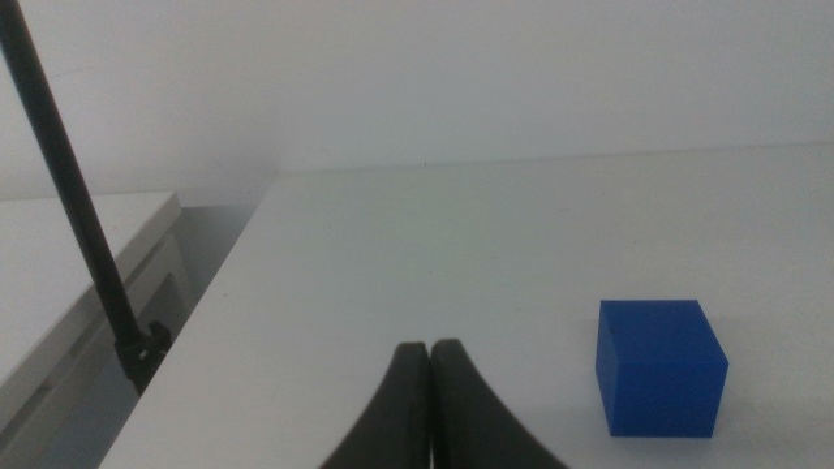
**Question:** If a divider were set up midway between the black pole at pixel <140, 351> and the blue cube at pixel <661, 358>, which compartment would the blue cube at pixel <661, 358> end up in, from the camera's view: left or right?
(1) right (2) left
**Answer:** 1

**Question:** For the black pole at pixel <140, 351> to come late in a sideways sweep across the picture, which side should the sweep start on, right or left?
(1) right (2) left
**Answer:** 1

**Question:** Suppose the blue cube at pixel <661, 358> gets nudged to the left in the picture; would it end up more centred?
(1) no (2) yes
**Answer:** 2

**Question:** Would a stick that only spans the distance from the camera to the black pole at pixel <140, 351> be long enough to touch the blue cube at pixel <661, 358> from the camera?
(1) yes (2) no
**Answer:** 1

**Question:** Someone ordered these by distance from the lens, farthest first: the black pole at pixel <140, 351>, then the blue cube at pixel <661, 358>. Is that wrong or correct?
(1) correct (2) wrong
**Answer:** 1

